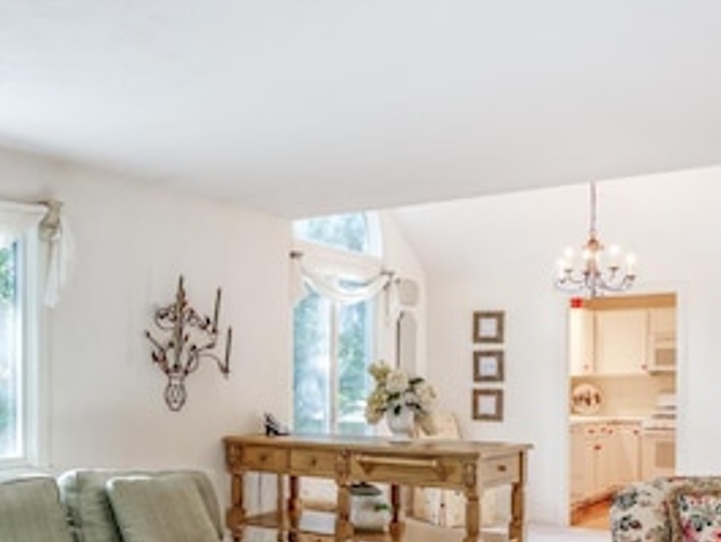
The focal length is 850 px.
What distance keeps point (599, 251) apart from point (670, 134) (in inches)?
97.6

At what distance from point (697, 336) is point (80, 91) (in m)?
5.30

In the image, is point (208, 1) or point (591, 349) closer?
point (208, 1)

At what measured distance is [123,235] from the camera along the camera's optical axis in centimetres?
433

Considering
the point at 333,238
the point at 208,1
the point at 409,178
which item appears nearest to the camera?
the point at 208,1

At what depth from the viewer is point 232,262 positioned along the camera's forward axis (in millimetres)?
5034

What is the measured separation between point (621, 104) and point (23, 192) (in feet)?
8.34

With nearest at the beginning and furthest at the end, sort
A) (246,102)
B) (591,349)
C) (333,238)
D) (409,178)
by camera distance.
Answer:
(246,102) → (409,178) → (333,238) → (591,349)

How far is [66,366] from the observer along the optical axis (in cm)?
393

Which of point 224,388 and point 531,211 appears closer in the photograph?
point 224,388

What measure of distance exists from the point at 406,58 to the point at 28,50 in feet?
3.93

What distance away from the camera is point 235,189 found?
15.3 feet

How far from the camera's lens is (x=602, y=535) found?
22.0 ft

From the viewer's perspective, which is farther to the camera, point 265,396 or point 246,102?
point 265,396

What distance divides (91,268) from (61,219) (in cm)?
32

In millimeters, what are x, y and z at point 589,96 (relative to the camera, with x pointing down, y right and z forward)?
(-609, 811, 3315)

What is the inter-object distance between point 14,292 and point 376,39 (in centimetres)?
209

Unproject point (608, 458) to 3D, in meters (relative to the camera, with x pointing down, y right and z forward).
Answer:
(1.88, 2.41, 8.50)

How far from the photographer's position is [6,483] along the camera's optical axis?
2.97m

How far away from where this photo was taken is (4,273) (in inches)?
148

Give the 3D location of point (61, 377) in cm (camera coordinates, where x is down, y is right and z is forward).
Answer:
(50, -142, 390)

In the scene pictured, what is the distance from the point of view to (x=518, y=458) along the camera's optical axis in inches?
172

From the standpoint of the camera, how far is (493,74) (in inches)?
121
